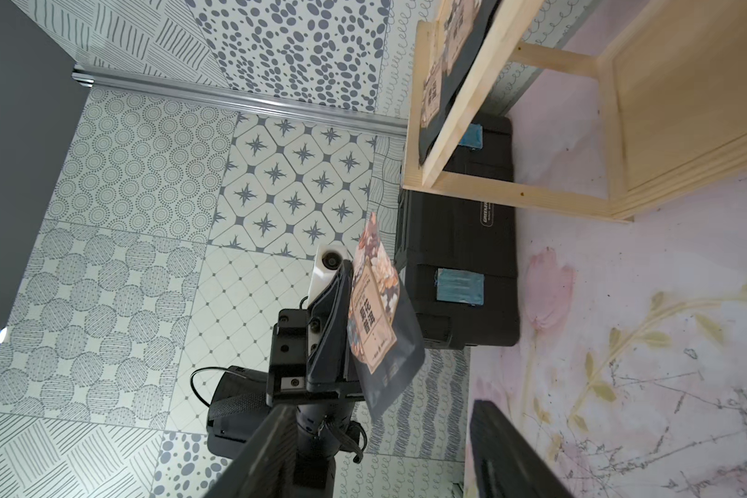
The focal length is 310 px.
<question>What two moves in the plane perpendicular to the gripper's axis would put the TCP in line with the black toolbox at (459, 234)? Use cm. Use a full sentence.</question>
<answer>Move the gripper 12.3 cm to the right and 12.0 cm down.</answer>
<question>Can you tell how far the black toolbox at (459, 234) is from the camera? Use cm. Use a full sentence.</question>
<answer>The picture puts the black toolbox at a depth of 49.1 cm.</answer>
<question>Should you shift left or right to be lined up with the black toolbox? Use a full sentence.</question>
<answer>Aligning the TCP with the black toolbox requires a shift to the right.</answer>
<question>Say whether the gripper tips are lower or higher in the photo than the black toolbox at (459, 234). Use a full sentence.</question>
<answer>In the photo, the gripper tips appear lower than the black toolbox at (459, 234).</answer>
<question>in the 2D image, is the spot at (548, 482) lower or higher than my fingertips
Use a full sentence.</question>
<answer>In the 2D image, the spot at (548, 482) appears lower than the fingertips.</answer>
